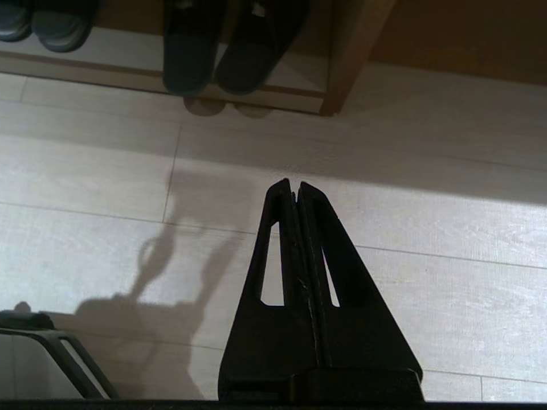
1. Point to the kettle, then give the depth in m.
I don't see the kettle anywhere in the frame.
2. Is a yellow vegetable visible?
no
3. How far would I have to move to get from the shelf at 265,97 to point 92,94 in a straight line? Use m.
0.334 m
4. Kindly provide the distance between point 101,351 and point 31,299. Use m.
0.147 m
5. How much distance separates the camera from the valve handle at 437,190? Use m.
I can't find the valve handle in this picture.
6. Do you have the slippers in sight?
yes
